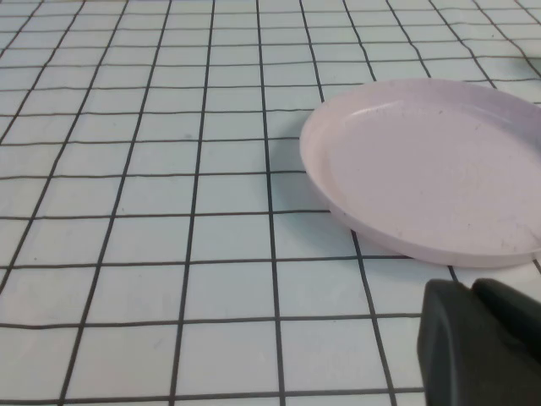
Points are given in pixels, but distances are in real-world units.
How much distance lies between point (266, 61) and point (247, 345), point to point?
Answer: 303 millimetres
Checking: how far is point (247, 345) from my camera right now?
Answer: 246 millimetres
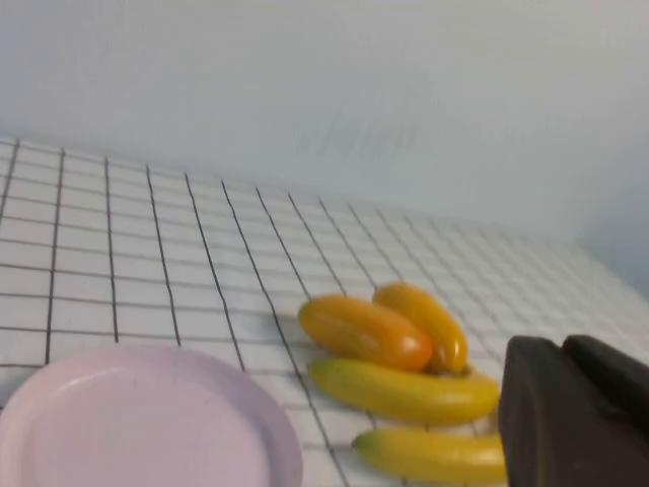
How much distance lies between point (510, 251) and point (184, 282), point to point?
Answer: 554 millimetres
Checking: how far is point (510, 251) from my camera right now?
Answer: 935 millimetres
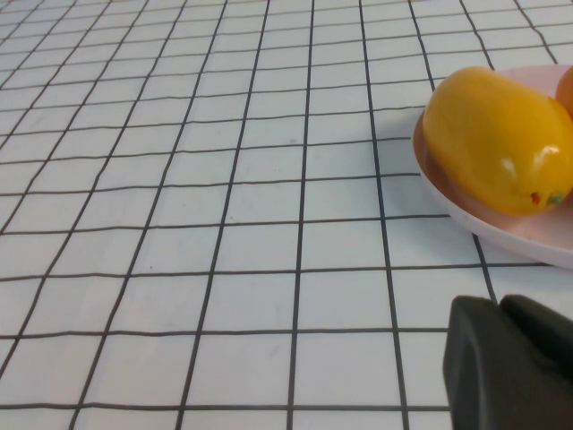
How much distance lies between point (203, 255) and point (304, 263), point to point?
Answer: 61 millimetres
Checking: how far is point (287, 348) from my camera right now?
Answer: 259 millimetres
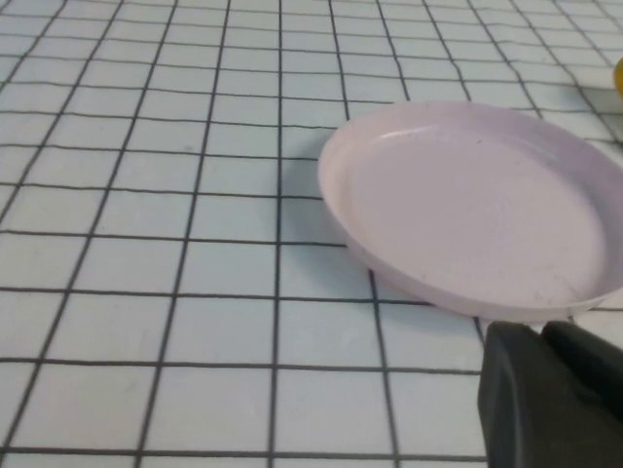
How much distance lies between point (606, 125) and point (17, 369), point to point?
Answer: 407 millimetres
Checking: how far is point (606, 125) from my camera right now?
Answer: 429 millimetres
